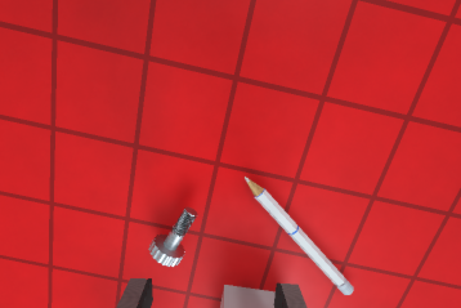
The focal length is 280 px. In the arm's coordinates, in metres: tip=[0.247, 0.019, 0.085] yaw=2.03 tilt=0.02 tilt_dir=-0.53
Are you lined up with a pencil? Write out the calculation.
Pencil: pixel (300, 237)
Where the gripper would land: (216, 244)
Gap right in the image: about 0.058 m
Gap up in the image: about 0.013 m
Image right, in the arm's axes = (cos(yaw), sin(yaw)) = (cos(2.03), sin(2.03)) = (-0.443, 0.896)
Image up, in the arm's axes = (-sin(yaw), cos(yaw)) = (-0.896, -0.443)
Move = gap right * image right + gap up * image up = 0.058 * (-0.443, 0.896) + 0.013 * (-0.896, -0.443) = (-0.037, 0.046) m
Goal = tip + move = (0.247, 0.019) + (-0.037, 0.046) = (0.210, 0.065) m
Length of the move = sqrt((-0.037)^2 + 0.046^2) = 0.059 m
Lined up (within 0.02 m)? 0.059 >= 0.02, so no
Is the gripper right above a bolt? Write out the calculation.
Bolt: pixel (169, 245)
Where the gripper would land: (216, 244)
Gap right in the image: about -0.031 m
Gap up in the image: about 0.007 m
Image right, in the arm's axes = (cos(yaw), sin(yaw)) = (cos(2.03), sin(2.03)) = (-0.443, 0.896)
Image up, in the arm's axes = (-sin(yaw), cos(yaw)) = (-0.896, -0.443)
Move = gap right * image right + gap up * image up = -0.031 * (-0.443, 0.896) + 0.007 * (-0.896, -0.443) = (0.007, -0.031) m
Goal = tip + move = (0.247, 0.019) + (0.007, -0.031) = (0.254, -0.012) m
Length of the move = sqrt(0.007^2 + (-0.031)^2) = 0.032 m
Lined up (within 0.02 m)? 0.032 >= 0.02, so no
